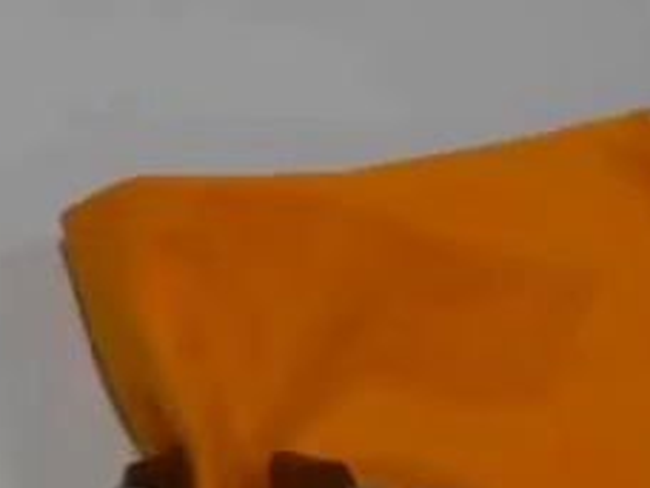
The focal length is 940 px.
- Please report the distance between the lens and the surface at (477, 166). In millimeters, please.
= 348
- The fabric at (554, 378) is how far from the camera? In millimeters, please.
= 301
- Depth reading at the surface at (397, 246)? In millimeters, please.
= 293
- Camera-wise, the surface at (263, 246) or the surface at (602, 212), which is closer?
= surface at (263, 246)
